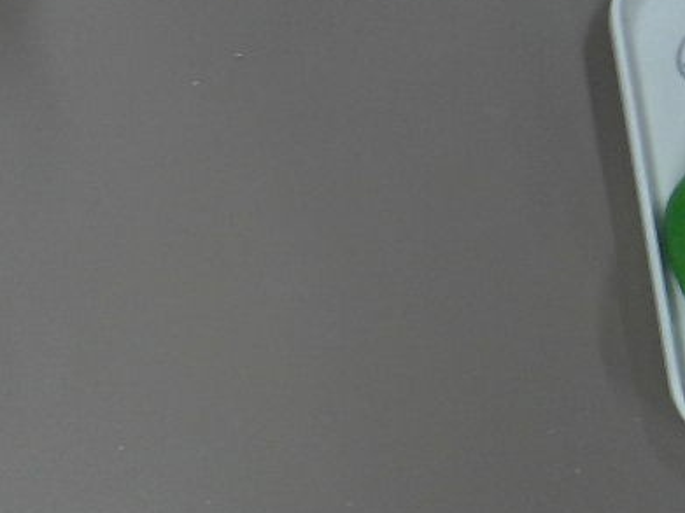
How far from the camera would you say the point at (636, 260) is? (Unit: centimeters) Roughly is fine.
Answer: 35 cm
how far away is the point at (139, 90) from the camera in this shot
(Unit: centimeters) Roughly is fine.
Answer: 35 cm
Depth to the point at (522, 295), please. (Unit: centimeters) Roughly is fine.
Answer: 35 cm
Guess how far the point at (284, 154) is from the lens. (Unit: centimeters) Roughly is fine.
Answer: 35 cm
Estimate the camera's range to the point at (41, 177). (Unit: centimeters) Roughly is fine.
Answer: 34 cm
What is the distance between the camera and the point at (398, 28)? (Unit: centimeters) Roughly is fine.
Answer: 35 cm
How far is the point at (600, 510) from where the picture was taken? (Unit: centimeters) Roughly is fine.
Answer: 34 cm
